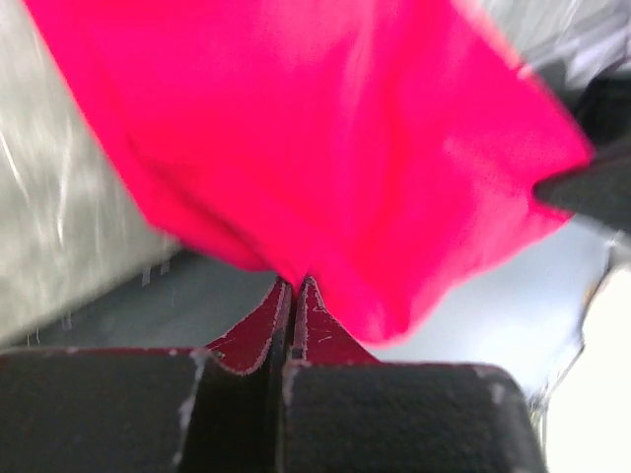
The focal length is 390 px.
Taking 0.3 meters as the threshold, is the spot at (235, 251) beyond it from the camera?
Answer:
No.
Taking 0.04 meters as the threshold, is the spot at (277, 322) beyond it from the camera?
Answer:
Yes.
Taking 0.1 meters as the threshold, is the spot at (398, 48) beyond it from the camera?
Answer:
Yes.
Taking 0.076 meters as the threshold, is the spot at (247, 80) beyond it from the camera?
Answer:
Yes.
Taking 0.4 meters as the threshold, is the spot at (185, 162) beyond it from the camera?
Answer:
No.
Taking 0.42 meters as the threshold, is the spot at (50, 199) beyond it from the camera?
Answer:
No.
